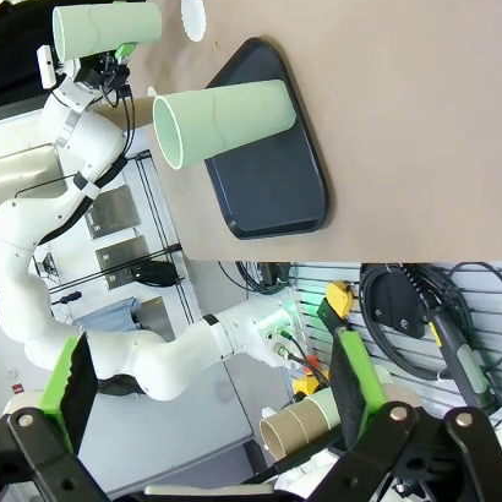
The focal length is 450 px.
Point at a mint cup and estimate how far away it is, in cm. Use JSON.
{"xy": [205, 123], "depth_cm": 47.4}
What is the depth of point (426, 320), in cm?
59.8
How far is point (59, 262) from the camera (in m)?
3.964
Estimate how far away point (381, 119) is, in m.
0.400
